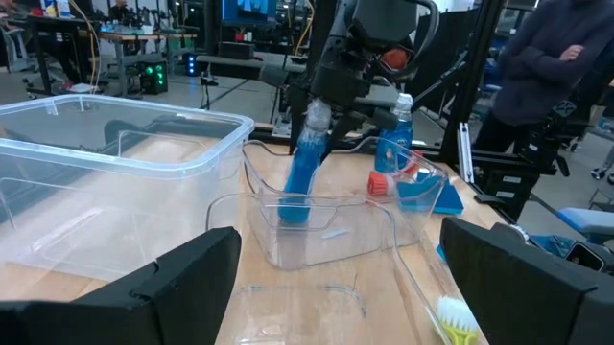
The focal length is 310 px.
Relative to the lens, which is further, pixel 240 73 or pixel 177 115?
pixel 240 73

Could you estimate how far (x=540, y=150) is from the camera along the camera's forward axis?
0.762 metres

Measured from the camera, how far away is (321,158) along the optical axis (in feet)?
1.276

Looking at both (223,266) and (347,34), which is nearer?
(223,266)

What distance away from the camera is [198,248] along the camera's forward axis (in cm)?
8.2

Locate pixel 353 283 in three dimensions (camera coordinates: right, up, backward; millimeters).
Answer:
(50, -122, -354)

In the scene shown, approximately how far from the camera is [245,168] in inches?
24.09

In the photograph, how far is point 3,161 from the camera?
0.861ft

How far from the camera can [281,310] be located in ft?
1.014

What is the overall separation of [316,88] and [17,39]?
194.06 inches

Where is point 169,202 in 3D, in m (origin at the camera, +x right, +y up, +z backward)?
(-0.121, -0.023, -0.267)

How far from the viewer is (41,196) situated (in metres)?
0.278

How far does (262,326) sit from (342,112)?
24.4 centimetres

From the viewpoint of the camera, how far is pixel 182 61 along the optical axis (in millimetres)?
4912

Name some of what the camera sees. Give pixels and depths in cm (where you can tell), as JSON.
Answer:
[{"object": "person", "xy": [566, 66]}, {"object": "white cap", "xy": [317, 117], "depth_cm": 34.3}]

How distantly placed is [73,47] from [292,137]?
174.54 inches

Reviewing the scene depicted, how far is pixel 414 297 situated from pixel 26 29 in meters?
4.890

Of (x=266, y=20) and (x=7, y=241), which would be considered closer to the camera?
(x=7, y=241)
